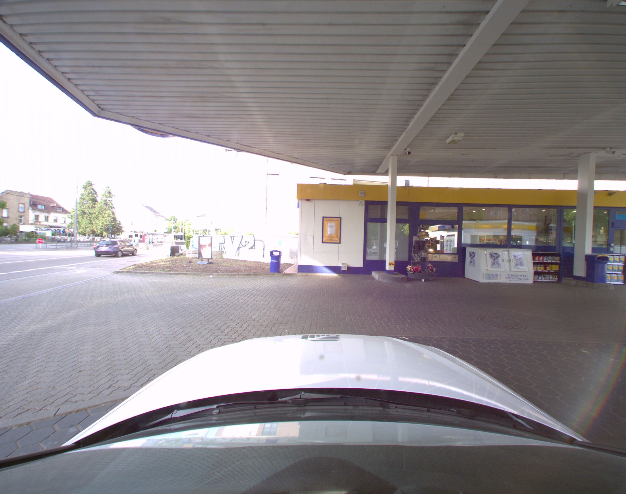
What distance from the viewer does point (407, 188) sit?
912cm

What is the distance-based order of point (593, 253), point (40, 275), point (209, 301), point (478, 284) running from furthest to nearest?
point (40, 275)
point (593, 253)
point (478, 284)
point (209, 301)

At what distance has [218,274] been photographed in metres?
9.60

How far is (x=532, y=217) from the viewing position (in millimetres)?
12527

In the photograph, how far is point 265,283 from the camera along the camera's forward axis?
7.87 m

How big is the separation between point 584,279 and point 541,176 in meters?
4.98

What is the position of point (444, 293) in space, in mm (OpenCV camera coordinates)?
(3606, 1340, 6630)

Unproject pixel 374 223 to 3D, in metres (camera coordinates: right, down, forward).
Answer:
(2.28, -0.87, 9.38)

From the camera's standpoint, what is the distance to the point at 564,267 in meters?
9.09

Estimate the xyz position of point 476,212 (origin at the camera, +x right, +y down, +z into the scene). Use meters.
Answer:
(7.57, -1.57, 11.13)

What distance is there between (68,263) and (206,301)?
16756 mm

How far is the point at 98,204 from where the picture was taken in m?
62.9

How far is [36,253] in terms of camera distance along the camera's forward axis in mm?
22034

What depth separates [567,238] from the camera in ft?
29.2

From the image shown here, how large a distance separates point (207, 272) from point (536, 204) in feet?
43.9

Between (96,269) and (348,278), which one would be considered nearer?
(348,278)

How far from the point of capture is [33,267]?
516 inches

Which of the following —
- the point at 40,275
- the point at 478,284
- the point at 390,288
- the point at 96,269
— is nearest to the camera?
the point at 390,288

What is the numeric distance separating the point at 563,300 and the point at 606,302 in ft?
3.92

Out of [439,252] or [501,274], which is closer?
[501,274]

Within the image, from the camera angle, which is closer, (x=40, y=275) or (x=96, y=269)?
(x=40, y=275)

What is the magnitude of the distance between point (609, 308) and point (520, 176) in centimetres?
713

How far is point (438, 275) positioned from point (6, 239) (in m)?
54.9
